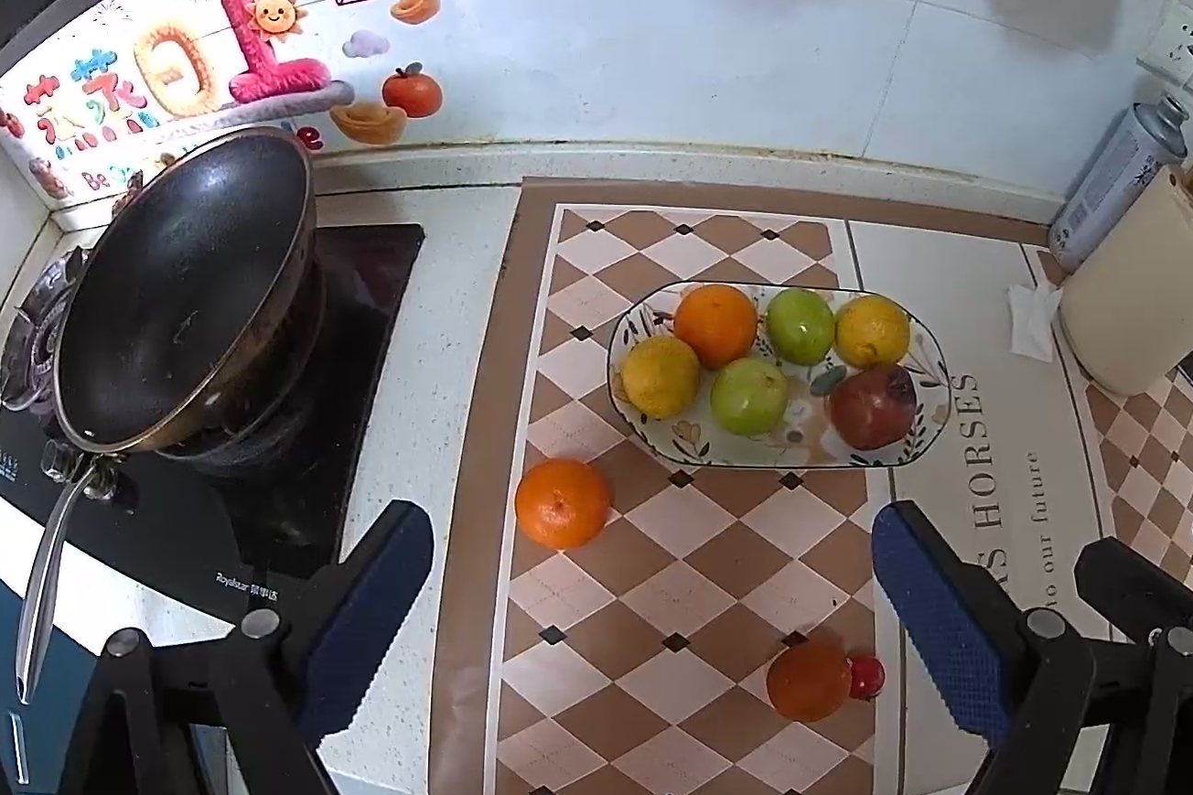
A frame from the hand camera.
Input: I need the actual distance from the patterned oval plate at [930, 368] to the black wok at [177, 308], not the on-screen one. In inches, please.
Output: 27.1 in.
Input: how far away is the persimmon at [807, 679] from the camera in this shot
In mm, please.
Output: 289 mm.
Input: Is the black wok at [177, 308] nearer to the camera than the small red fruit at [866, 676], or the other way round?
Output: The small red fruit.
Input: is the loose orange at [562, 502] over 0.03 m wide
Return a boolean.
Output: True
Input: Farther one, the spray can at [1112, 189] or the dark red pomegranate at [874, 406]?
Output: The spray can.
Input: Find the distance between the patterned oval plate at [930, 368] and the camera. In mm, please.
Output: 430 mm.
